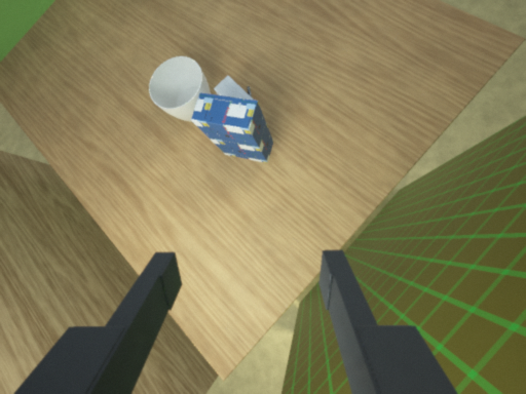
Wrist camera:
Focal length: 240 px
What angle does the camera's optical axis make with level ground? about 74 degrees
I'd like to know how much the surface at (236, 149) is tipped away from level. about 90 degrees
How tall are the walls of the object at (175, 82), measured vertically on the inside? about 6.6 centimeters
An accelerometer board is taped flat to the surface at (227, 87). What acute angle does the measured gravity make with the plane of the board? about 90 degrees
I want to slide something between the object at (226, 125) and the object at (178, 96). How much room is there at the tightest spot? about 6.0 centimeters
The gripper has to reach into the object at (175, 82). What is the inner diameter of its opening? about 10.1 centimeters
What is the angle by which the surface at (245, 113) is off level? about 0 degrees
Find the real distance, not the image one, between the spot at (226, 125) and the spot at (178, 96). about 25.1 centimeters
